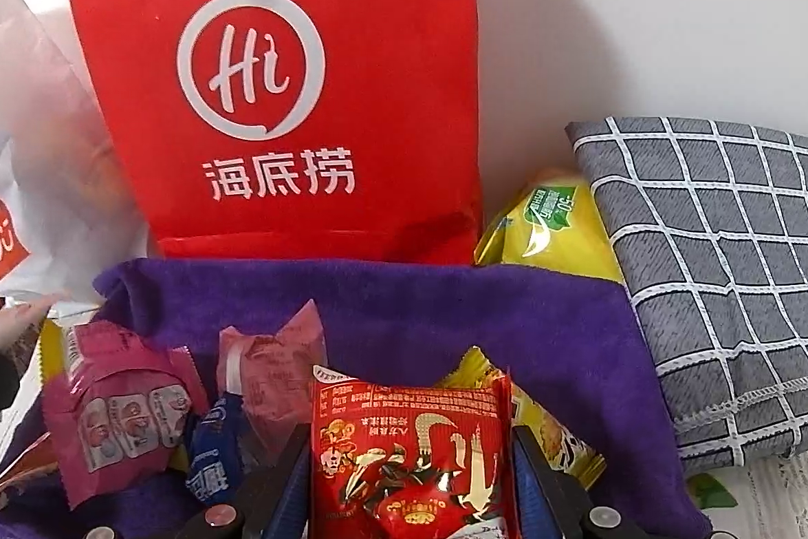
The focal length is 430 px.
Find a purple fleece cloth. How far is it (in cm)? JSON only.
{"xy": [405, 313], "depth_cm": 23.8}
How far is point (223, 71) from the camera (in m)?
0.170
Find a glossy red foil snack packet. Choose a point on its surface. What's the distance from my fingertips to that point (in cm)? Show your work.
Where the fingertips would meet: pixel (416, 443), depth: about 12.9 cm
Glossy red foil snack packet: pixel (412, 471), depth: about 9.4 cm
Ahead = object depth - fingertip depth = 9.4 - 12.9 = -3.5 cm
Right of the fingertips: about -0.1 cm
Down from the fingertips: about -0.3 cm
Straight-line distance = sqrt(ahead^2 + right^2 + down^2) = sqrt((-3.5)^2 + (-0.1)^2 + (-0.3)^2) = 3.5 cm
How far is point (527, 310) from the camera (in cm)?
22.0
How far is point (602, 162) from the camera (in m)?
0.231
